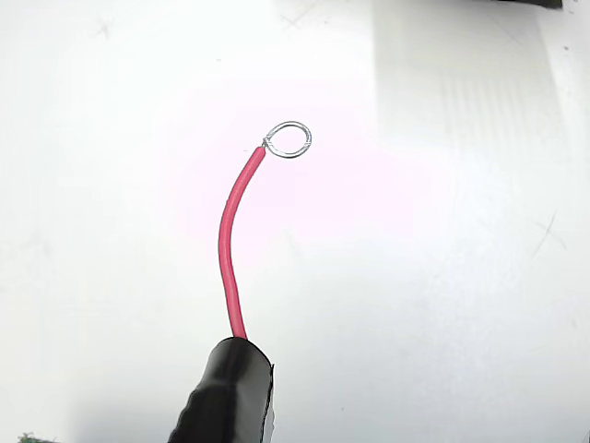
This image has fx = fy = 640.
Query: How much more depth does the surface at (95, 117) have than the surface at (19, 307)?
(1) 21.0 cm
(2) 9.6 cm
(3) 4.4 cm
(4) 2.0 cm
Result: (3) 4.4 cm
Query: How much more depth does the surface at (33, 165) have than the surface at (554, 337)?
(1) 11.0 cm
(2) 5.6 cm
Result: (2) 5.6 cm
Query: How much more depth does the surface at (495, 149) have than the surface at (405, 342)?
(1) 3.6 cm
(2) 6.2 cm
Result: (1) 3.6 cm
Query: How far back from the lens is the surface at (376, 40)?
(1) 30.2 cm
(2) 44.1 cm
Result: (1) 30.2 cm
